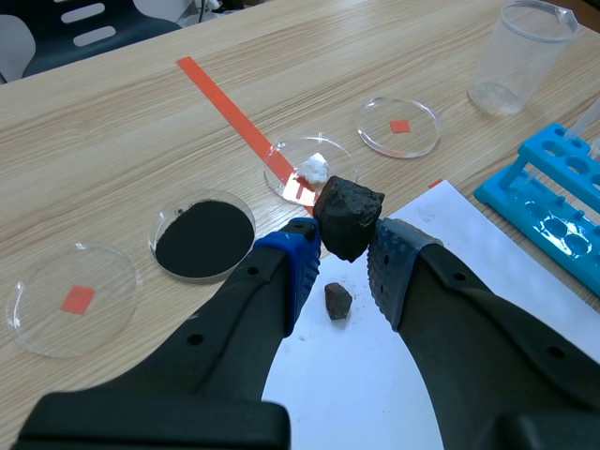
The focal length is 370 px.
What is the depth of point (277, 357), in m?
0.26
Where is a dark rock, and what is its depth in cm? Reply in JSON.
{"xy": [347, 210], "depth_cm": 13.4}
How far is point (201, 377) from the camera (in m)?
0.07
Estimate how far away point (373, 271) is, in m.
0.14
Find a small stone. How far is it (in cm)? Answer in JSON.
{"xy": [338, 299], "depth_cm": 26.7}
